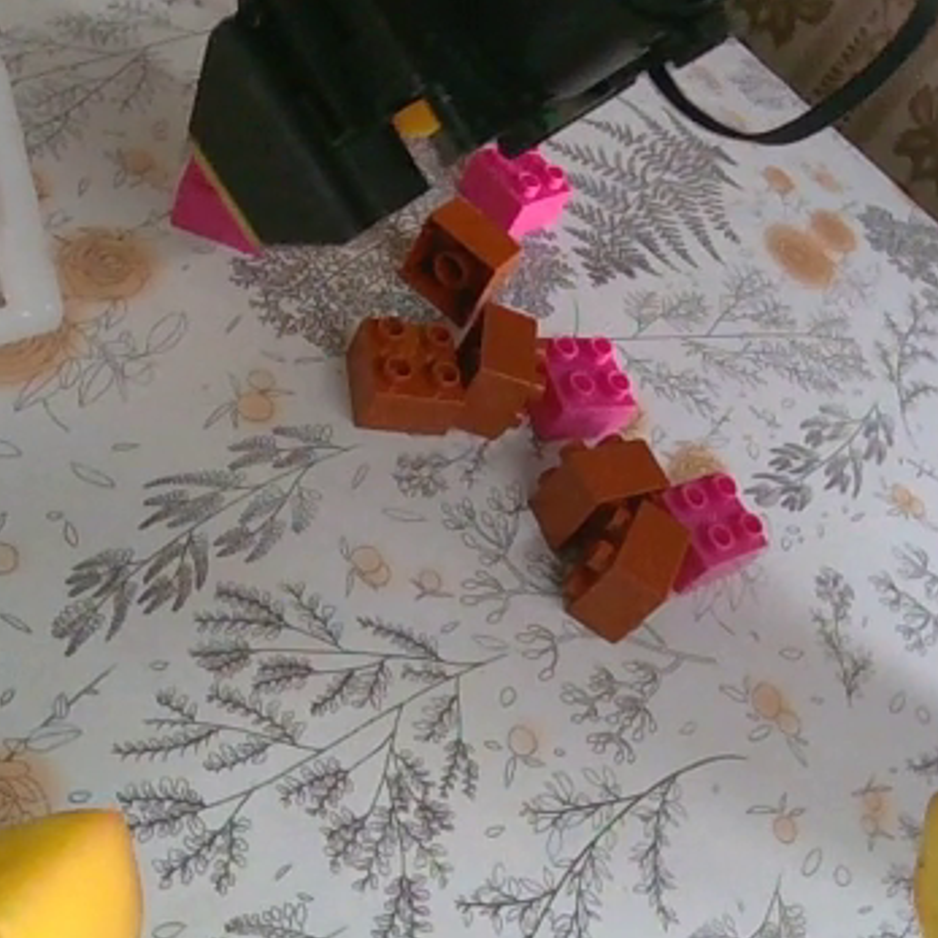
**Is 55 centimeters forward too far, in the sense that the gripper's fingertips would go past the orange-brown brick at pixel (404,379)? Reply YES or NO.**
YES.

**In the photo, do the fingertips sit to the right or to the left of the orange-brown brick at pixel (404,379)?**
right

